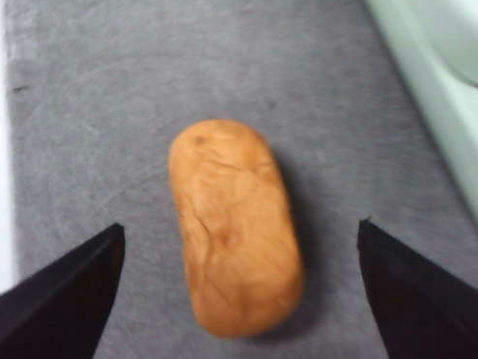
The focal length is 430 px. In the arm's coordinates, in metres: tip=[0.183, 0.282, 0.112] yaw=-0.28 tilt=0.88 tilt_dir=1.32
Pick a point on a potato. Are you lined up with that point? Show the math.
Potato: at (234, 225)
Spot straight below the gripper: (246, 271)
Offset right in the image ≈ -0.005 m
Offset up in the image ≈ 0.017 m
Image right, in the arm's axes = (cos(yaw), sin(yaw)) = (cos(-0.28), sin(-0.28)) = (0.961, -0.276)
Image up, in the arm's axes = (-sin(yaw), cos(yaw)) = (0.276, 0.961)
Move = offset right × image right + offset up × image up = -0.005 × (0.961, -0.276) + 0.017 × (0.276, 0.961) = (0.000, 0.018) m
Target = tip + move = (0.183, 0.282) + (0.000, 0.018) = (0.183, 0.300) m
Length of the move = √(0.000² + 0.018²) = 0.018 m
Lined up (within 0.02 m)? 0.018 < 0.02, so yes
